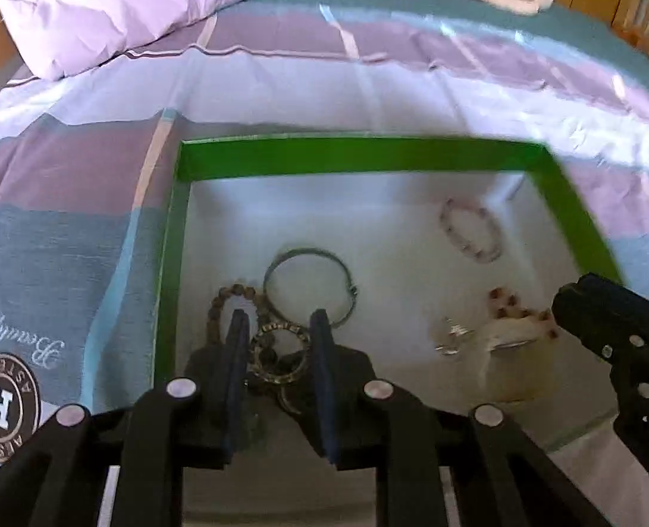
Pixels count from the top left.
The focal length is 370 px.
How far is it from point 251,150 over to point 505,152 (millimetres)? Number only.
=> 189
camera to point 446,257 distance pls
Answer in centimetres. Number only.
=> 26.3
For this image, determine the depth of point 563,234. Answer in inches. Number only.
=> 9.4
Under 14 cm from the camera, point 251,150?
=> no
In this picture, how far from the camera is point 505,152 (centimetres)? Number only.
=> 24.8
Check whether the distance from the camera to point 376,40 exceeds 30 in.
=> no
